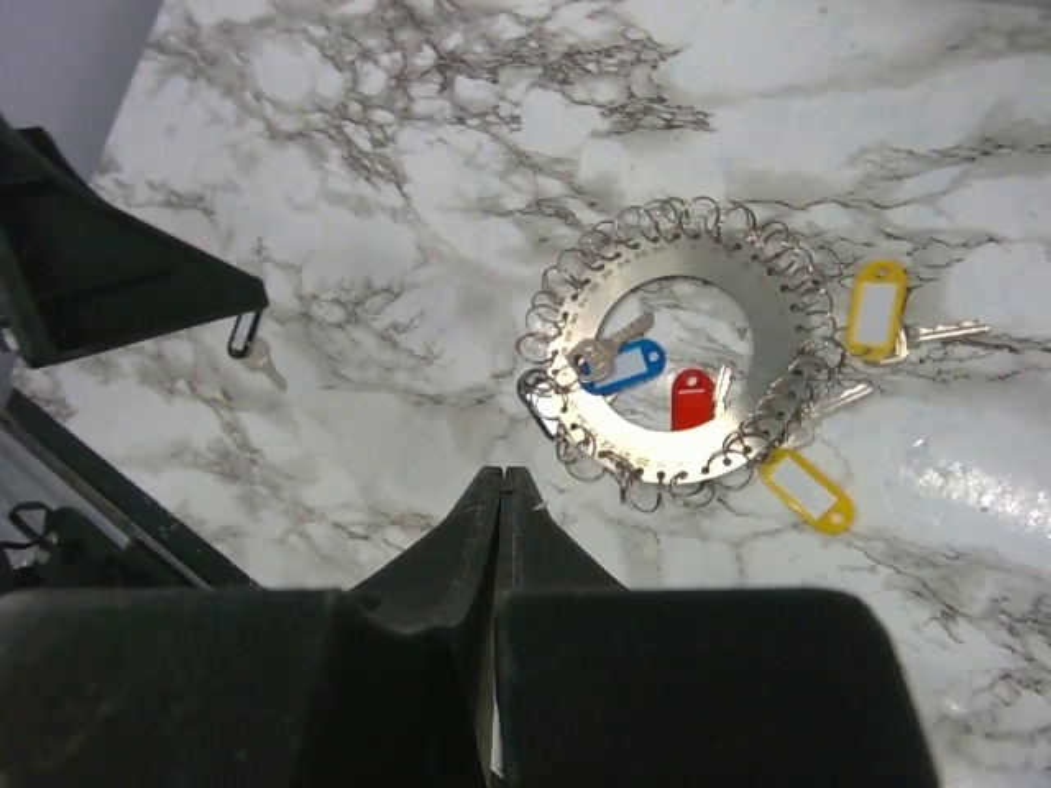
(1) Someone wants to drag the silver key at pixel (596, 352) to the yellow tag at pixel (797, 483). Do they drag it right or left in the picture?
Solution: right
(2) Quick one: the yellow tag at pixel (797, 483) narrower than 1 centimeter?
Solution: no
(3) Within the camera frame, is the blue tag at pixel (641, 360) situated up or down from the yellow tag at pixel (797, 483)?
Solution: up
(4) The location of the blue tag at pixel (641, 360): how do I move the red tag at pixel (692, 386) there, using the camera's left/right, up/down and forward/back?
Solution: left 2.5 centimeters; up 1.5 centimeters; forward 1.3 centimeters
